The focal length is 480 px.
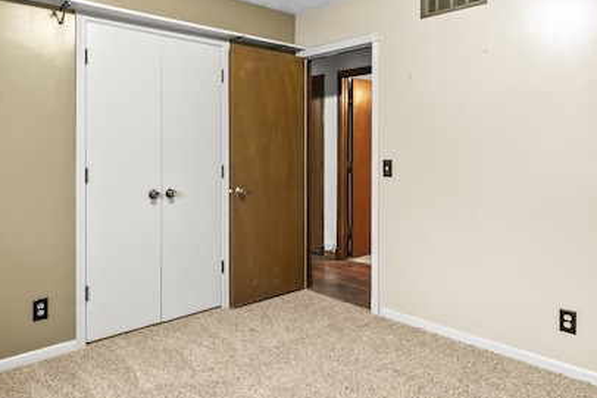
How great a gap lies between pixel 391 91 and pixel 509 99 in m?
0.87

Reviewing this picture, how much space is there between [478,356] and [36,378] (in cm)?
256

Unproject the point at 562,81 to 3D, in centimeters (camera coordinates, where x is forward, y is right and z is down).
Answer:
(269, 143, -63)

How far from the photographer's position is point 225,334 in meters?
3.20

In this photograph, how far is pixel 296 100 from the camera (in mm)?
4168

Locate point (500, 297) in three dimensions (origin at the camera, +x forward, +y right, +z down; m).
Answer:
(2.97, 1.25, 0.62)

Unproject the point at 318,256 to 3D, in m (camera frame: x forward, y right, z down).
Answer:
(5.93, 0.24, 0.72)

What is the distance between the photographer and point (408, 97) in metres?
3.44

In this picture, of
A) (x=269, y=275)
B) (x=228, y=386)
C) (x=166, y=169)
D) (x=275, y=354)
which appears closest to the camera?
(x=228, y=386)

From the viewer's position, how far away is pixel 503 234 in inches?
116

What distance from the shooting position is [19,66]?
8.82ft

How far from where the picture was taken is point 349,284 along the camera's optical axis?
4.61 metres

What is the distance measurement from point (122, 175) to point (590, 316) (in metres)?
2.90

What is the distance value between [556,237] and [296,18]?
282cm

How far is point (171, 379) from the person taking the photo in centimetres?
251

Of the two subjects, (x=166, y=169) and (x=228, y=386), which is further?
(x=166, y=169)

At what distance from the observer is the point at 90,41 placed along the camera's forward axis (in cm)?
296

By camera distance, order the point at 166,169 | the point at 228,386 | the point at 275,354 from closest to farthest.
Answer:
the point at 228,386 → the point at 275,354 → the point at 166,169

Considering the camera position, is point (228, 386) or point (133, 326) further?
point (133, 326)

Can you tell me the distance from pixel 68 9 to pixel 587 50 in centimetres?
290

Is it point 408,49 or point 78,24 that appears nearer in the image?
point 78,24

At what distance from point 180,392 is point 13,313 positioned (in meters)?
1.13

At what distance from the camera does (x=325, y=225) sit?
5931mm
